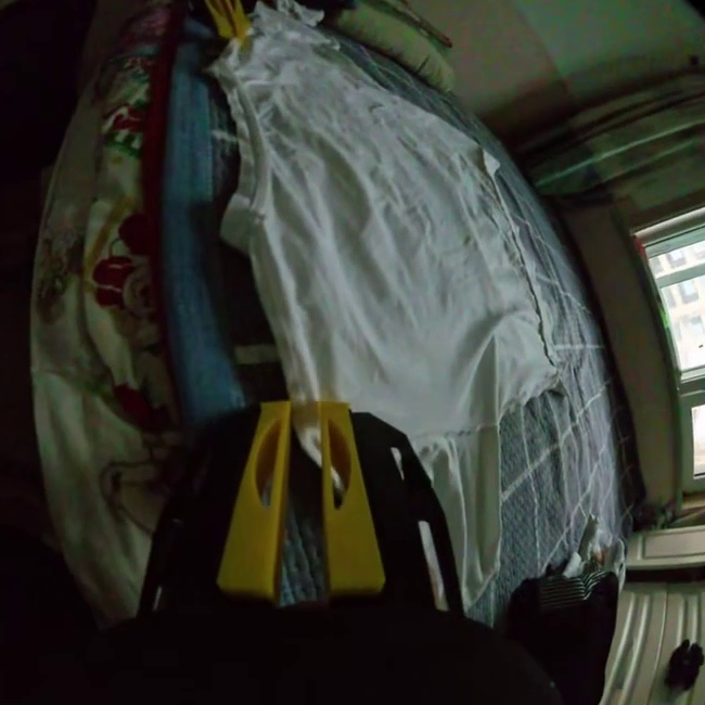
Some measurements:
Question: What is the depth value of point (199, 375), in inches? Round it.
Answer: Point (199, 375) sits about 6 inches away.

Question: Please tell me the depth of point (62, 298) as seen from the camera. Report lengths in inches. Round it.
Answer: Maybe 5 inches.

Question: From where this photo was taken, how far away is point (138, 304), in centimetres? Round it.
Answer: 15 centimetres, roughly.

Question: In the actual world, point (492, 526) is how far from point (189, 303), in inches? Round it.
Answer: Somewhere around 14 inches.

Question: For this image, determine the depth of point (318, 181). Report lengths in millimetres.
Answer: 262 millimetres.

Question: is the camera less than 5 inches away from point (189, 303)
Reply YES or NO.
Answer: NO

